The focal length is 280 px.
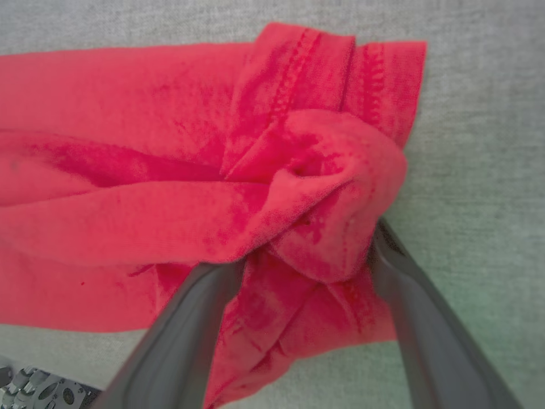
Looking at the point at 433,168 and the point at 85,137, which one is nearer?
the point at 433,168

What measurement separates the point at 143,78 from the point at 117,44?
3.0 centimetres

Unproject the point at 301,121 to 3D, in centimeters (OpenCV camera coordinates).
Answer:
(0.9, -2.5, 8.4)

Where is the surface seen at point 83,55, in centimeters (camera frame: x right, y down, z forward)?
(-7.6, -6.0, 11.8)

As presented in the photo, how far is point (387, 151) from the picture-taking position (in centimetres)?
7.6

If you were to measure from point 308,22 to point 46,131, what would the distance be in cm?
11.7

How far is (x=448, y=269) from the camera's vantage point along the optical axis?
0.086 m

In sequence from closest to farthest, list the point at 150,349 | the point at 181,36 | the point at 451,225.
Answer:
the point at 150,349 < the point at 451,225 < the point at 181,36

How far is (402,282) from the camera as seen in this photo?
0.071 meters

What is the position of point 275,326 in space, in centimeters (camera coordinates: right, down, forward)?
(0.1, 4.5, 10.4)

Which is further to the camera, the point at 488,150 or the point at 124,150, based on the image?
the point at 124,150

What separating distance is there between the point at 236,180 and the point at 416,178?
6.0 centimetres

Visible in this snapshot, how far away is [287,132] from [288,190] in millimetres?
19

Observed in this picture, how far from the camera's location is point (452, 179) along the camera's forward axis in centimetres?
8.3

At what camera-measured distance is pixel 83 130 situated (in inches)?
4.67

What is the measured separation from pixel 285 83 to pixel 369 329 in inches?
3.48

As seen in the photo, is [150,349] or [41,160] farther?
[41,160]

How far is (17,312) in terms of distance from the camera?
0.540 feet

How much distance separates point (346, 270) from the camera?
0.290ft

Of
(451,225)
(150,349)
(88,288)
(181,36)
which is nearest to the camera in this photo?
(150,349)

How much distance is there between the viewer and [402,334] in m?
0.068

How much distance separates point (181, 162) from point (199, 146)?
0.011m

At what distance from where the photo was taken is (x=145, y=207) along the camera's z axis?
10.7 cm
